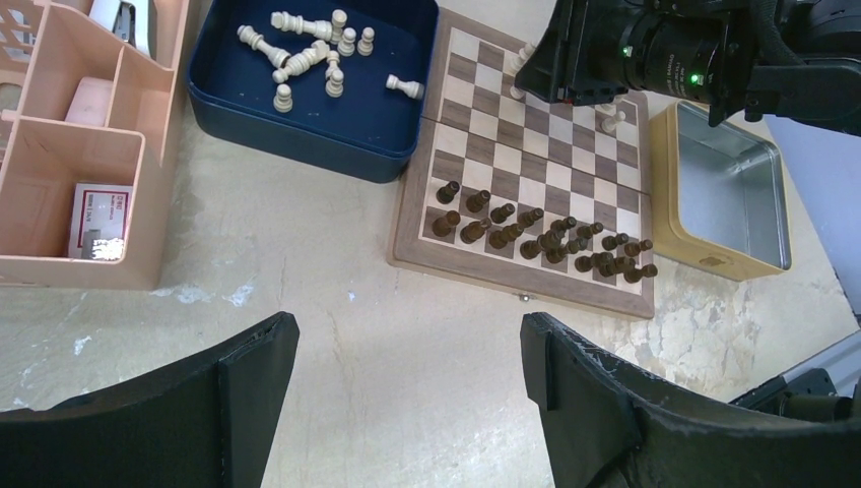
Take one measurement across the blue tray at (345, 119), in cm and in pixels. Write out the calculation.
Physical size ~ 17.2 cm
Edge pixels: (191, 55), (385, 87)
Apparent size = sqrt((385 - 191)**2 + (87 - 55)**2) = 197 px
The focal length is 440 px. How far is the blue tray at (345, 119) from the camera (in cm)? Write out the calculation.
Depth = focal length * physical size / apparent size = 440 * 17.2 / 197 = 38.4 cm
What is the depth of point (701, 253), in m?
0.50
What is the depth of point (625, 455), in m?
0.08
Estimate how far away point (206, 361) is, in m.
0.10
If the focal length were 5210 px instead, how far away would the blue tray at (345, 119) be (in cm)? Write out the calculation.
Depth = focal length * physical size / apparent size = 5210 * 17.2 / 197 = 454.9 cm
